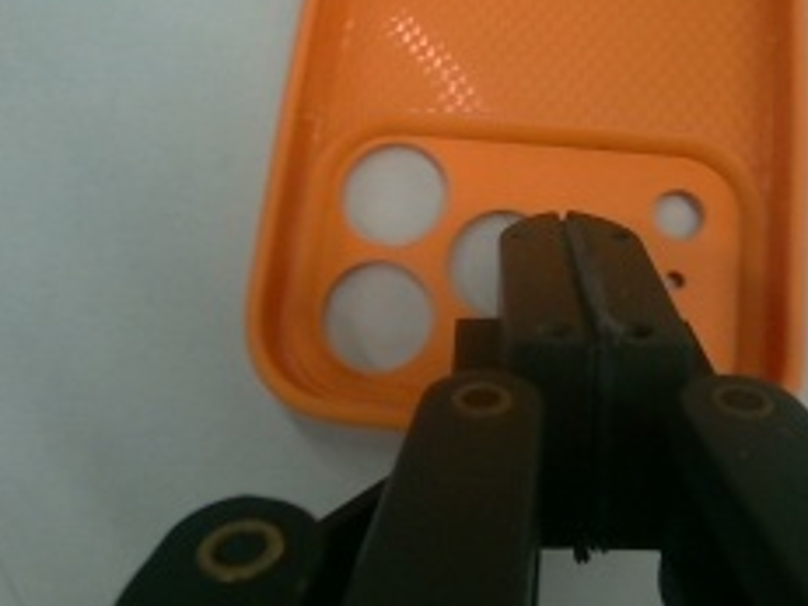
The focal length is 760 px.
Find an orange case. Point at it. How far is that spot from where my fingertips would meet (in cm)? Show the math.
Where the fingertips would meet: pixel (552, 285), depth ≈ 11.2 cm
Orange case: pixel (550, 33), depth ≈ 12.4 cm
Ahead = object depth - fingertip depth = 12.4 - 11.2 = 1.2 cm
Right of the fingertips ≈ 0.1 cm
Down from the fingertips ≈ -4.0 cm
Straight-line distance = sqrt(ahead^2 + right^2 + down^2) = sqrt(1.2^2 + 0.1^2 + (-4.0)^2) = 4.2 cm
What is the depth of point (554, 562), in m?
0.107
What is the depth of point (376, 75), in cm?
12.4
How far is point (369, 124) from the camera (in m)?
0.121
